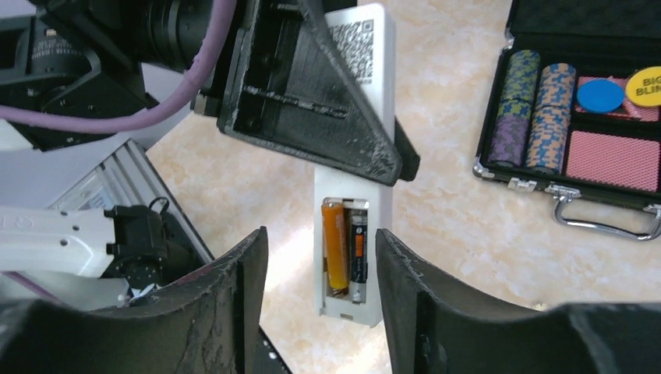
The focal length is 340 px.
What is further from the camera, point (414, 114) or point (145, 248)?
point (414, 114)

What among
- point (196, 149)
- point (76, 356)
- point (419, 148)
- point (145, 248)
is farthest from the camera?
point (196, 149)

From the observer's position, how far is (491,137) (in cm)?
43.8

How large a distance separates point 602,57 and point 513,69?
0.375ft

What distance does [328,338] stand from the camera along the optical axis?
42.3 cm

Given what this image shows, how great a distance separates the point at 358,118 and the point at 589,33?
1.597 ft

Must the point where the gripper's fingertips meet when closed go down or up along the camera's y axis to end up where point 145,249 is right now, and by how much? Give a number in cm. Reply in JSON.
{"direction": "down", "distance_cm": 5.1}

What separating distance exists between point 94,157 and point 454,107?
66.0cm

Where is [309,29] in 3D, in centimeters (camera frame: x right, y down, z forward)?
(-1.0, -7.2, 15.2)

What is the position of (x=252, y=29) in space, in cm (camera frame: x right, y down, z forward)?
(-3.4, -7.0, 14.7)

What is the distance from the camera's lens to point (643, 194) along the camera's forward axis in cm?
36.1

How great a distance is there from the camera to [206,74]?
0.146m

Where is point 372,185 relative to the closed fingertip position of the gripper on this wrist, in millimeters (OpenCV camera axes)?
(23, -22, 3)

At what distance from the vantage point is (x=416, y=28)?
1.932ft

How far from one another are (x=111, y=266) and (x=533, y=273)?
19.20 inches

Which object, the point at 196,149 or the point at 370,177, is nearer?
the point at 370,177

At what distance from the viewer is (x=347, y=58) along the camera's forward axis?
0.153 metres

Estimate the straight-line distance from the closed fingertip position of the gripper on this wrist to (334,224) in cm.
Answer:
1.1

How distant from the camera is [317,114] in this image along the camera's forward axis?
0.503 ft

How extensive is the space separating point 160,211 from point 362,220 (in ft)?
1.628

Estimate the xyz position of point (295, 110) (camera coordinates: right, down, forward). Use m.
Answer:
(-0.017, -0.037, 0.158)

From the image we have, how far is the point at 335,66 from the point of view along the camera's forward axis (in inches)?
5.61

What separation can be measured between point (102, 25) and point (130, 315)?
0.205 m

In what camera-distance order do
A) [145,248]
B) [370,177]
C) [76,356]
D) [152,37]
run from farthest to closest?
[145,248], [152,37], [370,177], [76,356]

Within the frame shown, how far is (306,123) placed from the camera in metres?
0.156

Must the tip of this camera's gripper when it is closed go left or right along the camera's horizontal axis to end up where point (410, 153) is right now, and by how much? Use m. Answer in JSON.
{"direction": "right", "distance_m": 0.043}

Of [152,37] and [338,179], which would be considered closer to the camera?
[338,179]
